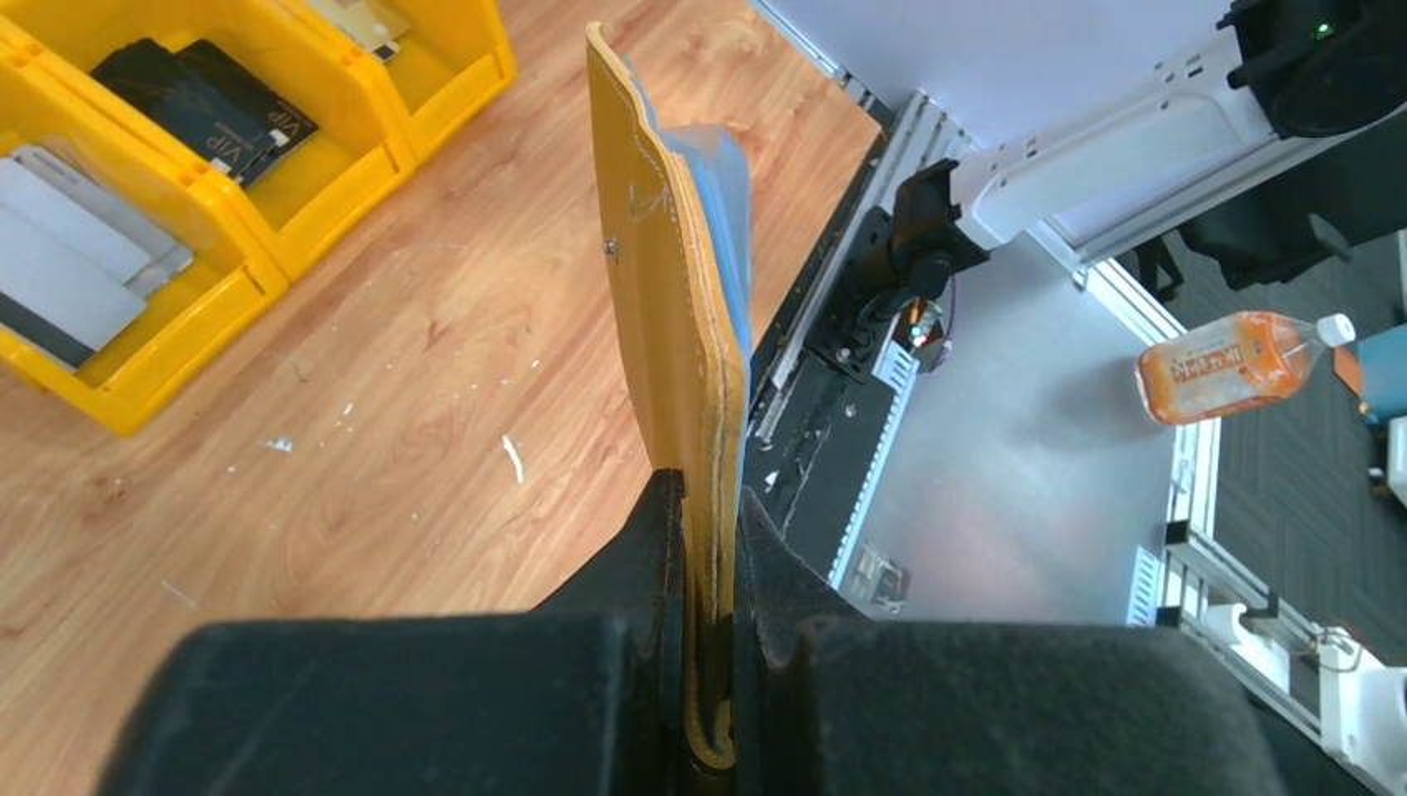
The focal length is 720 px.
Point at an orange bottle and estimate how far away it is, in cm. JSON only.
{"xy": [1238, 364], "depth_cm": 76.6}
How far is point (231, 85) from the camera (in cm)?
45.6
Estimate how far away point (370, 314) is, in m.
0.469
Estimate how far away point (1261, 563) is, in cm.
238.4
